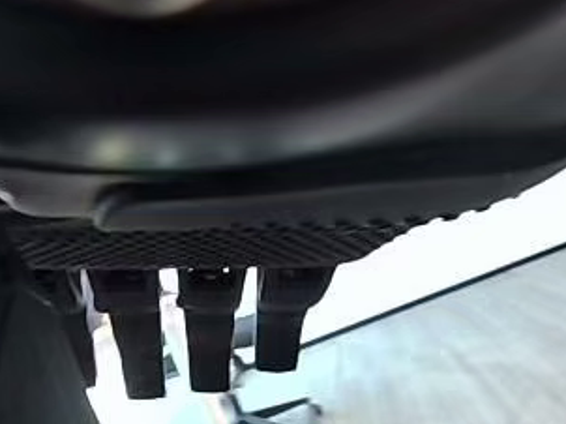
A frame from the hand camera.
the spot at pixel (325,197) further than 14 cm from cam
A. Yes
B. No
B.

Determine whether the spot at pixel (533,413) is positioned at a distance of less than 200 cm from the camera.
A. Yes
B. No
A.

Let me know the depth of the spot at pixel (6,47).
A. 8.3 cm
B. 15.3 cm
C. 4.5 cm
C.

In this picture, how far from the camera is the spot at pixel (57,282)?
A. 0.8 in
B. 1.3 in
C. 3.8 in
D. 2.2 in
C.

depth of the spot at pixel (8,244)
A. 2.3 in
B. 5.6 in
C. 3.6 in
A.

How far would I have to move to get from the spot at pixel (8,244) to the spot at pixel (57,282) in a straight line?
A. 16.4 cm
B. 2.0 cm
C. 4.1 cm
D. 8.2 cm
C.

